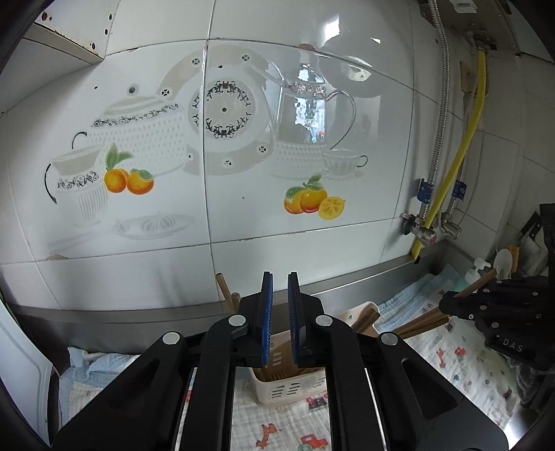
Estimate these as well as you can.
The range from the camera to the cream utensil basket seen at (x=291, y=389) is 8 inches.
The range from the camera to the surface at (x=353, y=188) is 12 inches.
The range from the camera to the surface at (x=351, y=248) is 14 inches.
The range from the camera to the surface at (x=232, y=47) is 7 inches.
